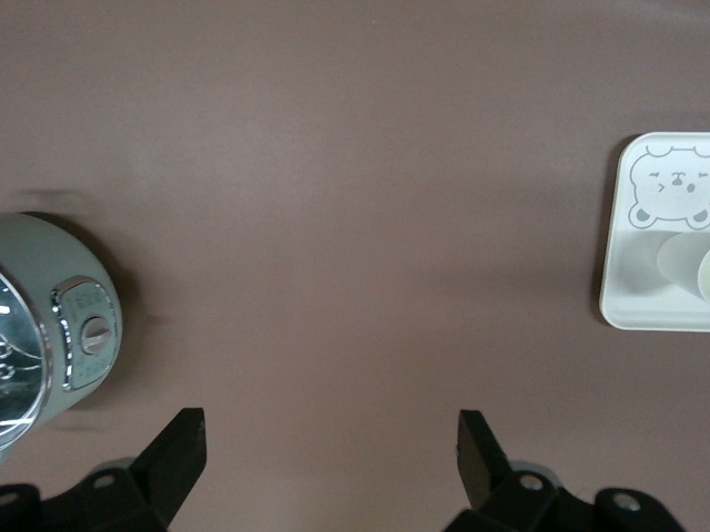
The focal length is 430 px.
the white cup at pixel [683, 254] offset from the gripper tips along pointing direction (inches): 11.0
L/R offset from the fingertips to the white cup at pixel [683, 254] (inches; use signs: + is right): 13.6
